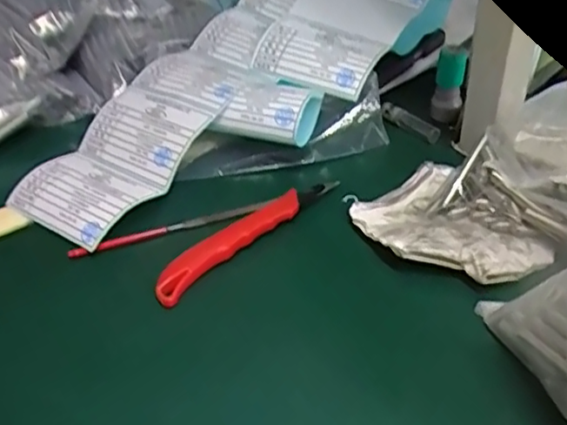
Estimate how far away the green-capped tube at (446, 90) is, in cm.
48.2
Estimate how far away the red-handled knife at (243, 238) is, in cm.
39.6
